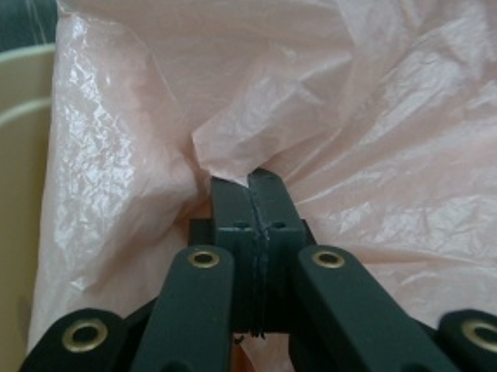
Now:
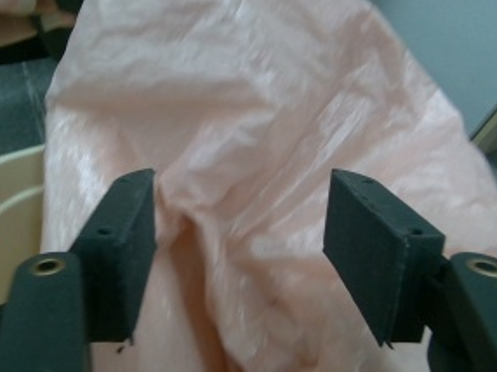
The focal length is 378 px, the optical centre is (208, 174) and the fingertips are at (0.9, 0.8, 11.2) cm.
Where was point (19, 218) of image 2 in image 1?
[22, 135]
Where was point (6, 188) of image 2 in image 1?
[4, 95]
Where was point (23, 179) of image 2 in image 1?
[25, 89]
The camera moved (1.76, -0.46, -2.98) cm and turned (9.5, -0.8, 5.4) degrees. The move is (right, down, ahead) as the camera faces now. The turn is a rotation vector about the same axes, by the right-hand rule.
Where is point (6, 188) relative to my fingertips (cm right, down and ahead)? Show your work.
Same point in image 1: (4, 95)
Lens distortion: small
With the camera's turn undone = (4, 95) rotated by (-9.5, 0.8, -5.4) degrees = (11, 178)
Disparity in y = 178 - 188 = -10 px
Pixels from centre = 178 - 174 = 4 px
Depth = (focal length × move down - pixels from centre × move ahead) / disparity = (378 × (-0.46) - 4 × (-2.98)) / (-10) = (-173.88 - (-11.92)) / (-10) = -161.96 / (-10) = 16.2 cm
Right of the camera = (x - centre x) × depth / focal length = (6 - 208) × 16.2 / 378 = -8.7 cm
Down from the camera = (y - centre y) × depth / focal length = (188 - 174) × 16.2 / 378 = 0.6 cm
From the fingertips = (right, down, depth) - fingertips = (-8.7, 0.6, 16.2) - (0.9, 0.8, 11.2) = (-9.6, -0.2, 5.0) cm
Between the fingers? no
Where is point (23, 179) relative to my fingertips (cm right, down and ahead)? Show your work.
Same point in image 1: (25, 89)
Lens distortion: small
With the camera's turn undone = (25, 89) rotated by (-9.5, 0.8, -5.4) degrees = (31, 170)
Disparity in y = 170 - 179 = -9 px, too small to triangulate
Estimated depth ≈ 16.3 cm
Right of the camera = (x - centre x) × depth / focal length = (23 - 208) × 16.3 / 378 = -8.0 cm
Down from the camera = (y - centre y) × depth / focal length = (179 - 174) × 16.3 / 378 = 0.2 cm
From the fingertips = (right, down, depth) - fingertips = (-8.0, 0.2, 16.3) - (0.9, 0.8, 11.2) = (-8.9, -0.6, 5.1) cm
Between the fingers? no
